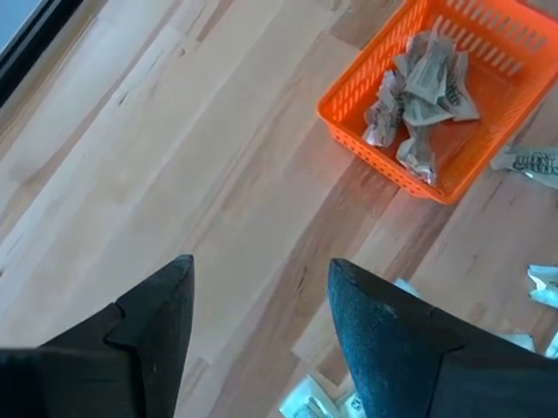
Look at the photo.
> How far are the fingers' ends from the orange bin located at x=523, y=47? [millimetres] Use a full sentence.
The straight-line distance between the gripper tips and the orange bin is 306 millimeters.
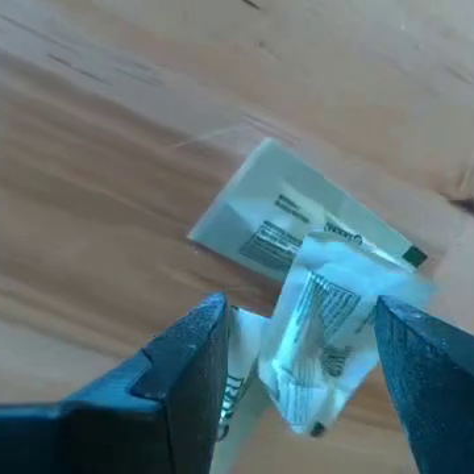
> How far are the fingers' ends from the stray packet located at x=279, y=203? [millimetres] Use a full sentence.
The straight-line distance between the gripper tips and the stray packet located at x=279, y=203 is 29 millimeters.
